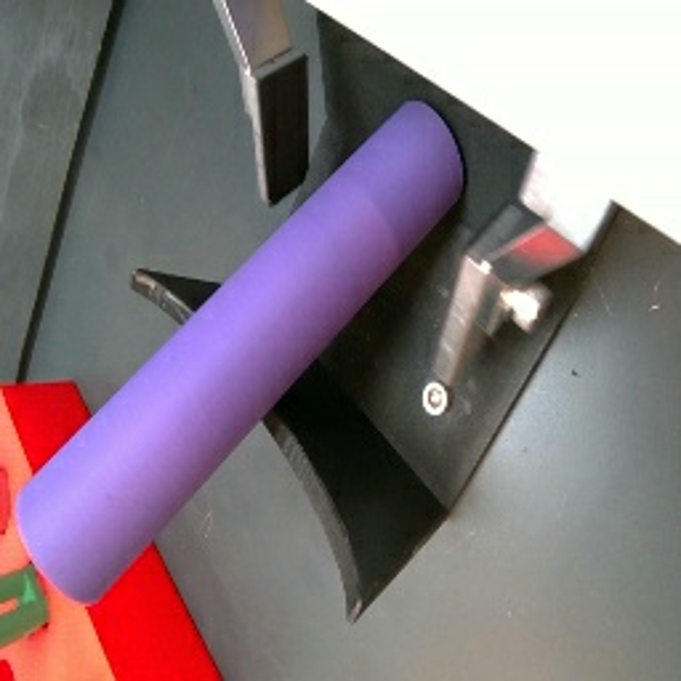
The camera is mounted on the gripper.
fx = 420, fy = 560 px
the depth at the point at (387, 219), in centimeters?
13.0cm from the camera.

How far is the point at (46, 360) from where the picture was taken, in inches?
It's about 13.8in away.

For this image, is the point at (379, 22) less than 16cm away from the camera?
Yes.

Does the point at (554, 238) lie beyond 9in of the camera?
No.

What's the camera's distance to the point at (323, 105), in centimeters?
Somewhere near 20.2cm.

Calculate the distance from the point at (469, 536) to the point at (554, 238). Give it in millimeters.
100mm or so.

